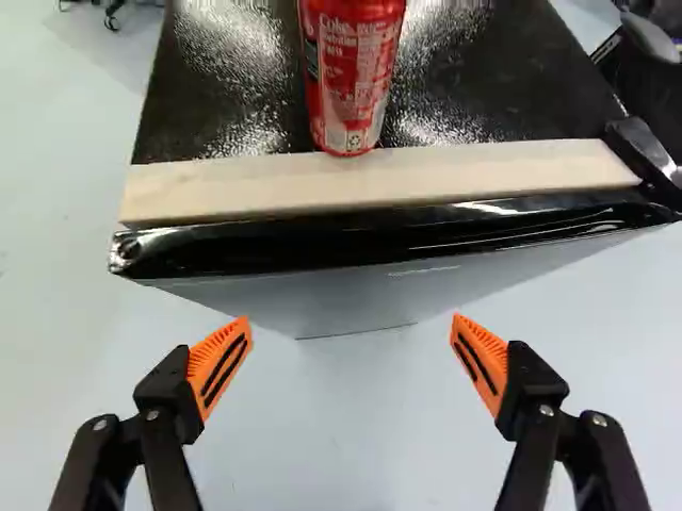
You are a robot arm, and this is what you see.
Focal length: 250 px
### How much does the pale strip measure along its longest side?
16.4 inches

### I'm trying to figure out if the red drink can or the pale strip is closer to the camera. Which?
the red drink can

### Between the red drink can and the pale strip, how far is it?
4.1 inches

